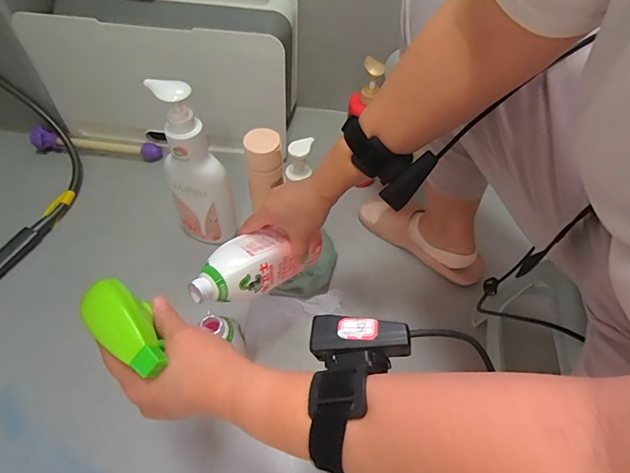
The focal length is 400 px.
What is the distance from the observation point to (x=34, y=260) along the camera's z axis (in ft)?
2.360

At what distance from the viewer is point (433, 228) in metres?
0.667

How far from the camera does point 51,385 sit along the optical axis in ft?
1.975

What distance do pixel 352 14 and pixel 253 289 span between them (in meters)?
0.657

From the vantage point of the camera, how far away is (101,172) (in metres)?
0.856

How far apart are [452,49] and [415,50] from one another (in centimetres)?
3.2

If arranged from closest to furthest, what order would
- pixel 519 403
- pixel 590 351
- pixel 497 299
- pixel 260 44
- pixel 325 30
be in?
pixel 519 403 → pixel 590 351 → pixel 497 299 → pixel 260 44 → pixel 325 30

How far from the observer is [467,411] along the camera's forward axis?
0.655 feet

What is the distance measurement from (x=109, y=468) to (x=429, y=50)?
0.624m

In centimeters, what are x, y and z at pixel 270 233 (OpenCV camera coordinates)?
(-5.7, -0.4, 51.6)

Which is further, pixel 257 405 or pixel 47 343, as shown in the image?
pixel 47 343

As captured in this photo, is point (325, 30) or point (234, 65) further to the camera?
point (325, 30)

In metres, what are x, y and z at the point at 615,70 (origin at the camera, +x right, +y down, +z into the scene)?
(0.170, -0.094, 0.227)

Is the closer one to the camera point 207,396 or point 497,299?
point 207,396

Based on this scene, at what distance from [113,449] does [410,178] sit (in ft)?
1.719

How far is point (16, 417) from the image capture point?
0.567 m

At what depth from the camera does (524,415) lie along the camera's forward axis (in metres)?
0.188

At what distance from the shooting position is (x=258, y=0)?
767 millimetres

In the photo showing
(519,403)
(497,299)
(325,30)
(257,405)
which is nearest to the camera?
(519,403)

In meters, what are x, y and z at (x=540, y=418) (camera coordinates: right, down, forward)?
(0.104, 0.084, 0.185)

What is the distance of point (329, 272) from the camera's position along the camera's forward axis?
2.289 feet

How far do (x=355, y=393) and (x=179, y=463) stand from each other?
43.4 cm

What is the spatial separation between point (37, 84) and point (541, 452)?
977 millimetres
